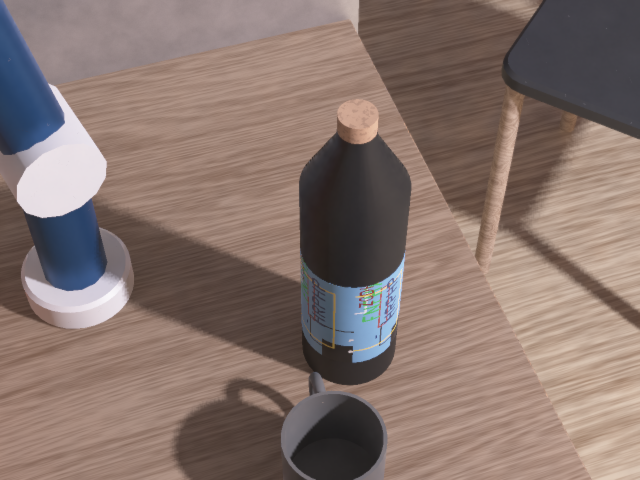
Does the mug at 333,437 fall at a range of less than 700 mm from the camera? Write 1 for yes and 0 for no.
0
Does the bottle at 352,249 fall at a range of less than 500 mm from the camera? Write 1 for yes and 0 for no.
0
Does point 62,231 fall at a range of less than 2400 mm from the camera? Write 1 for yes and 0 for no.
1
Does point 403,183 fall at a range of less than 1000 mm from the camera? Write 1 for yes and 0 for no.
1
